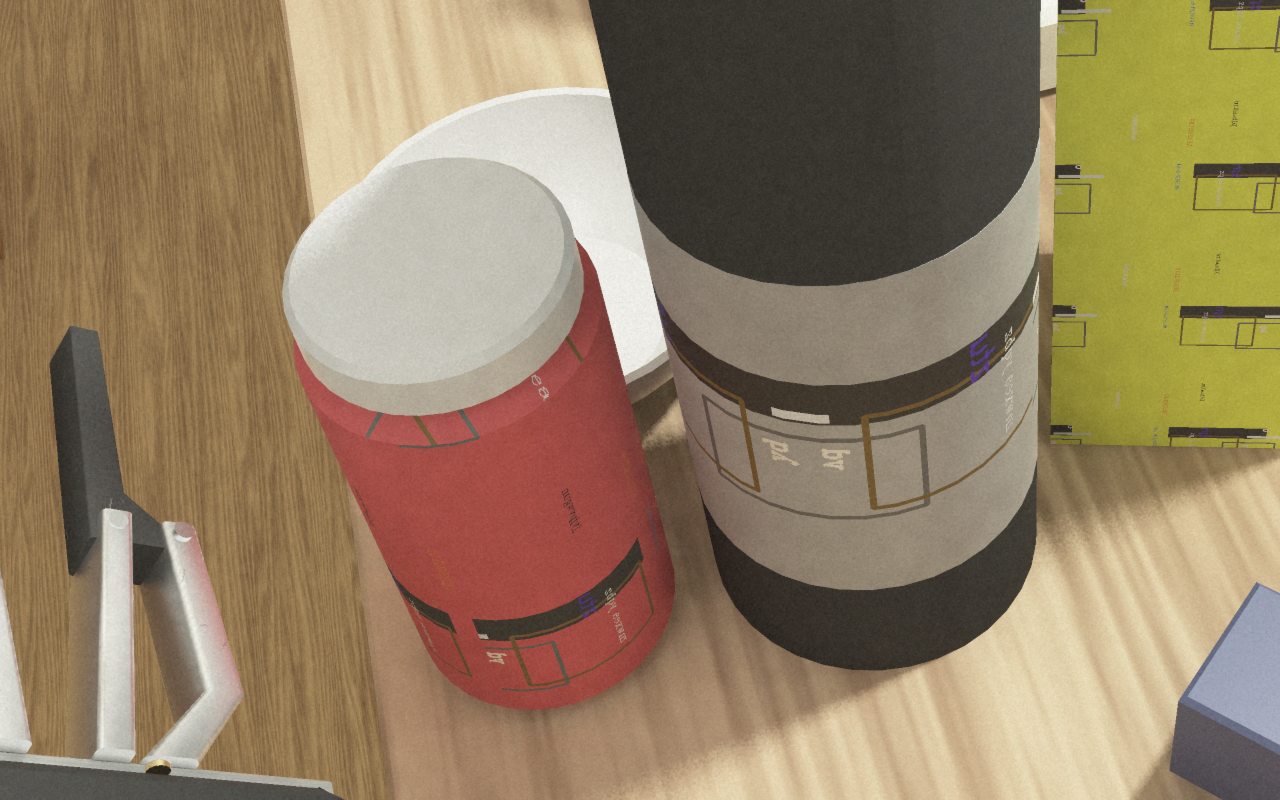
the jar located at [484, 426] camera depth (centimeters) = 42.4
depth at the spot at [971, 50] (centimeters) = 35.8
camera depth of the spot at [564, 629] (centimeters) = 49.0
